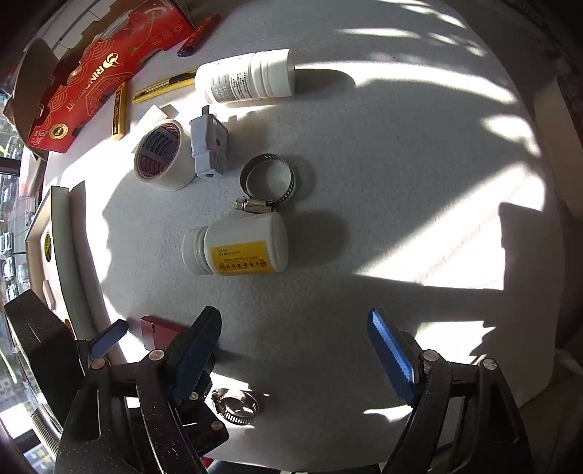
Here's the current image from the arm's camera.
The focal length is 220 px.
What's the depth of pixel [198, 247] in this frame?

13 cm

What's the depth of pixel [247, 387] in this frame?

16 cm

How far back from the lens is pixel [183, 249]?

13 cm

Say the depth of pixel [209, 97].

13 cm

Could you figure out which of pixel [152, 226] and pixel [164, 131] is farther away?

pixel [152, 226]

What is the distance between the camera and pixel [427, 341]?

14 cm

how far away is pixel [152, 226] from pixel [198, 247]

8 cm

